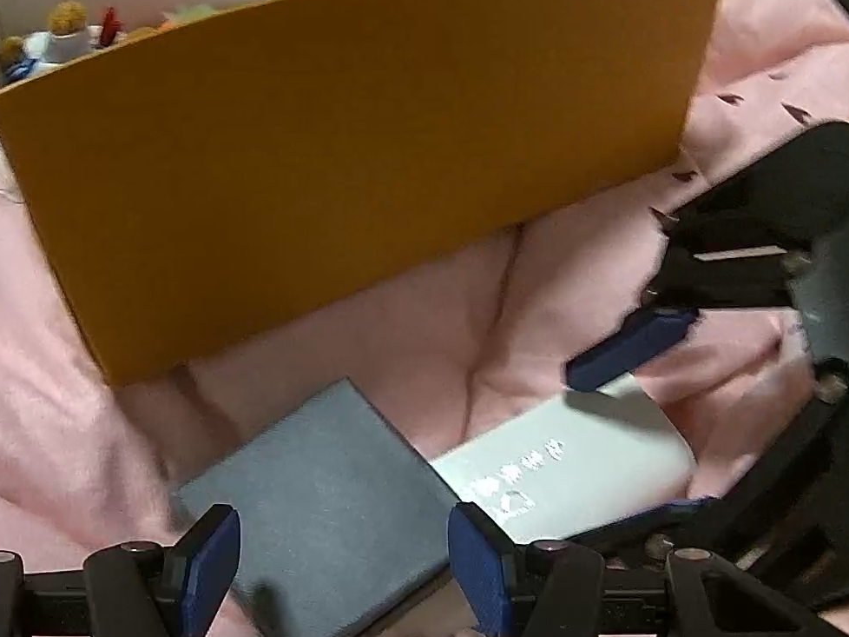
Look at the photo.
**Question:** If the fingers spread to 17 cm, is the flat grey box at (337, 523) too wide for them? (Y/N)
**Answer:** N.

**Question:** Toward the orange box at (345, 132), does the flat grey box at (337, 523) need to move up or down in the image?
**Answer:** Up.

